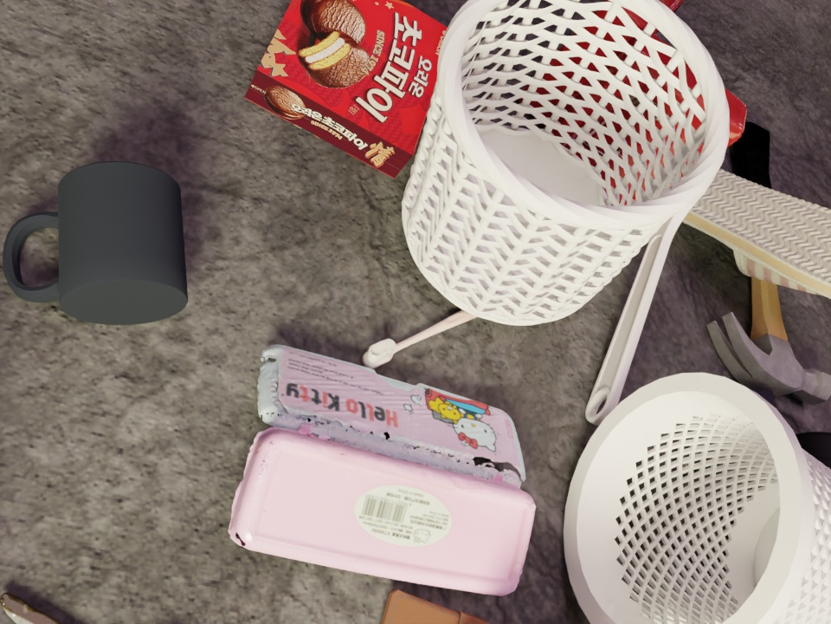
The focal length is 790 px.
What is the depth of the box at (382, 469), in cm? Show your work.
Endpoints: (248, 450), (535, 508)
True span ≈ 19.4 cm
Apparent span = √((535 - 248)² + (508 - 450)²) = 293 px
Depth = focal length · true span / apparent span = 790 · 19.4 / 293 = 52.3 cm
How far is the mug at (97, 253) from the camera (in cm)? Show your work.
Endpoints: (4, 243), (184, 243)
True span ≈ 11.0 cm
Apparent span = 184 - 4 = 180 px
Depth = focal length · true span / apparent span = 790 · 11.0 / 180 = 48.3 cm
